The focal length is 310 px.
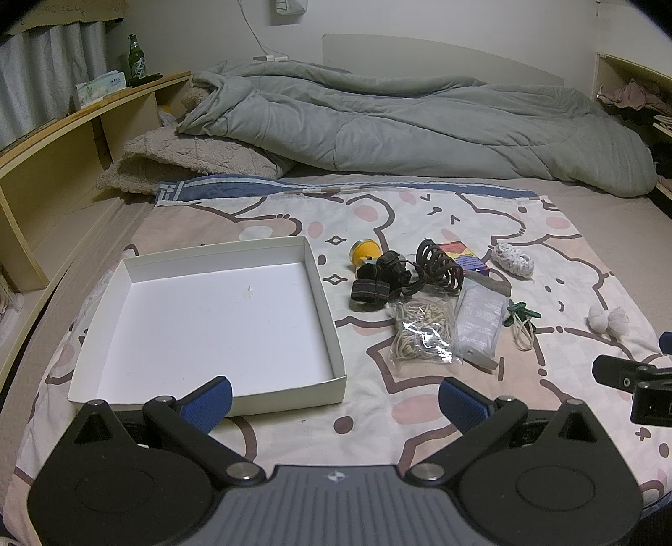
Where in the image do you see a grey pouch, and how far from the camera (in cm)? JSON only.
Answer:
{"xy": [481, 321], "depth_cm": 40.2}

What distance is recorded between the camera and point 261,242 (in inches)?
19.01

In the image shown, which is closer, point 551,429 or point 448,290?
point 551,429

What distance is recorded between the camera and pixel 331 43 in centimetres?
92.2

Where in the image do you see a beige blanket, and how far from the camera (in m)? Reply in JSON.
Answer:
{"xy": [184, 159], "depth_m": 0.656}

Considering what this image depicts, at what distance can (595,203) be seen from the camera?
0.709m

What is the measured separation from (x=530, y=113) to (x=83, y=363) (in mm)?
1381

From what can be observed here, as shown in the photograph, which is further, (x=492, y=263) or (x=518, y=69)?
(x=518, y=69)

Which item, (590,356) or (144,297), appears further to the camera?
(144,297)

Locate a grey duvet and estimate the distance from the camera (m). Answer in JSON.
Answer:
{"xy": [399, 122], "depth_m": 0.760}

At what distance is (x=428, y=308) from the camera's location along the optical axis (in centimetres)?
42.0

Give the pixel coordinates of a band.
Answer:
(521,318)

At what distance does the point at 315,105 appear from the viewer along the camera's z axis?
2.373ft

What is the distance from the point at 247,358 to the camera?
358mm

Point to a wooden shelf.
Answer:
[63, 139]

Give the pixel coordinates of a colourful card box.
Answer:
(464, 258)

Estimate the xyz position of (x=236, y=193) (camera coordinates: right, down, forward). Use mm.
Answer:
(-227, -261, 665)

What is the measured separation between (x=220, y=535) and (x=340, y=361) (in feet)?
0.933

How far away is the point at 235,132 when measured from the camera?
65.9cm

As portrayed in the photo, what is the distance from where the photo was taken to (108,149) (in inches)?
30.56

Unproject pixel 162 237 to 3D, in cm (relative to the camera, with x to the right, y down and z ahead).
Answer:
(-33.3, -13.3, 53.0)

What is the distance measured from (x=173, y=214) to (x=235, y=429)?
0.494 meters

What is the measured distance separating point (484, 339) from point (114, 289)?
529 mm
